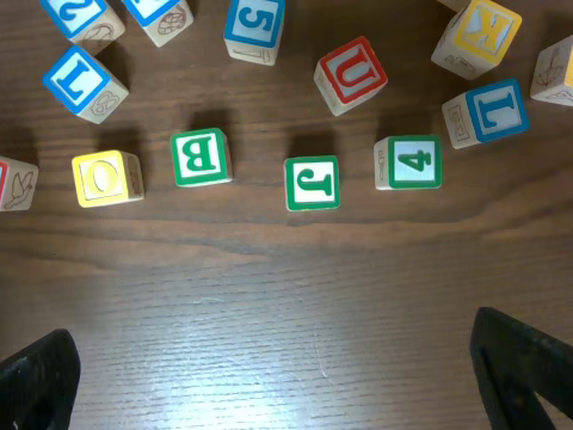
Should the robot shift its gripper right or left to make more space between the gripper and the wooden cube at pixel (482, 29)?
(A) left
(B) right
(A)
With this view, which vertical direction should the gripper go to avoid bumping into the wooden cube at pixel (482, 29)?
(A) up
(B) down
(B)
